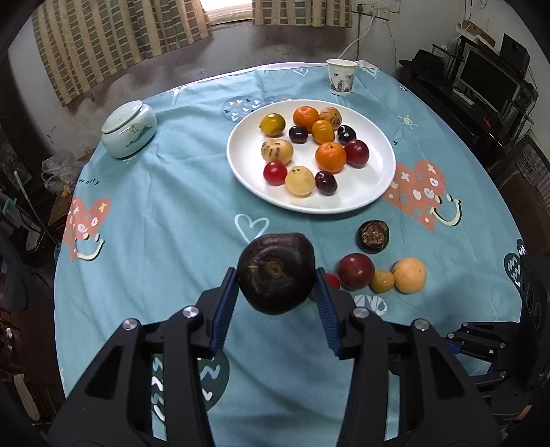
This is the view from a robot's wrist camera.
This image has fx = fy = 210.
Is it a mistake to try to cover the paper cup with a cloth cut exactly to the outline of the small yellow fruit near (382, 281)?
yes
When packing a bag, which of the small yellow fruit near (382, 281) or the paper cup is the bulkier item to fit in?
the paper cup
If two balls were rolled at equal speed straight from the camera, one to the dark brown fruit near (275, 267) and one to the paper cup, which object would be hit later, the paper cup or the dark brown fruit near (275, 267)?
the paper cup
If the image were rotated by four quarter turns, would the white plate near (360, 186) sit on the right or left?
right
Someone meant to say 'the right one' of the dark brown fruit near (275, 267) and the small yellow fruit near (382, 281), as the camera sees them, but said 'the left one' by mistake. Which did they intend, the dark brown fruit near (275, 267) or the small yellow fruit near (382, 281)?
the small yellow fruit
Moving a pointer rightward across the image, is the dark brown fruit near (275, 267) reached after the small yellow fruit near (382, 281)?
no
